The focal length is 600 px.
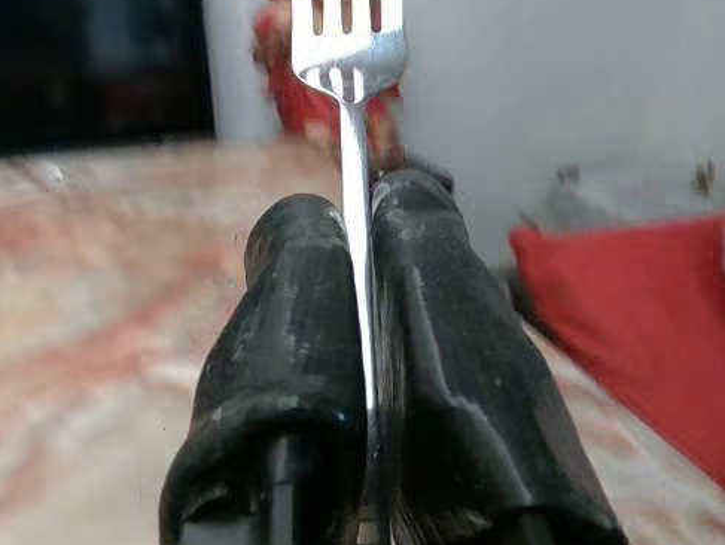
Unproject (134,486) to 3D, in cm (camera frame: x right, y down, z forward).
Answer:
(-10.6, 9.9, 27.7)

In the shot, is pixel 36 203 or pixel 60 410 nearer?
pixel 60 410

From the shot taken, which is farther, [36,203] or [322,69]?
[36,203]

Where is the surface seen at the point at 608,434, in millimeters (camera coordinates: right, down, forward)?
(126, 83, 319)

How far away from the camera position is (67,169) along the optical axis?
0.759 metres

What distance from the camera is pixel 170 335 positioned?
391 mm

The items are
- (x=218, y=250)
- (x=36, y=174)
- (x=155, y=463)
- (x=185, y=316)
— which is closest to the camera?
(x=155, y=463)

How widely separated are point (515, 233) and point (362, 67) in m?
0.821

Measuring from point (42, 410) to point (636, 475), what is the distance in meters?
0.306

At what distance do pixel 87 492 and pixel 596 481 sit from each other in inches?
10.40

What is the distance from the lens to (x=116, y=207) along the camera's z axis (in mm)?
615

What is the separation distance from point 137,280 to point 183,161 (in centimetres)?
38.2

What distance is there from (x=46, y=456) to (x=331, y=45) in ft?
0.883

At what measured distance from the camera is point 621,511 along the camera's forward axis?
273 millimetres

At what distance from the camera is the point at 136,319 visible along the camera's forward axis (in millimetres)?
408

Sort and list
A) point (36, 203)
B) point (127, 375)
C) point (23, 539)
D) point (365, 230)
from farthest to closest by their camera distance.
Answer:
point (36, 203) → point (127, 375) → point (23, 539) → point (365, 230)

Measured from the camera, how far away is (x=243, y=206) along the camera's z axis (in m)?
0.629

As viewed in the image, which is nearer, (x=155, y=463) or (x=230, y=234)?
(x=155, y=463)

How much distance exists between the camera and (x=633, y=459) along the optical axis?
0.993 ft

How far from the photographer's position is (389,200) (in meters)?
0.093

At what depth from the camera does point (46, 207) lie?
2.009 feet

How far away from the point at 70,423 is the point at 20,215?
1.204 ft

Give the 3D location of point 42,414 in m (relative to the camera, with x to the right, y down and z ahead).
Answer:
(-0.173, 0.077, 0.317)
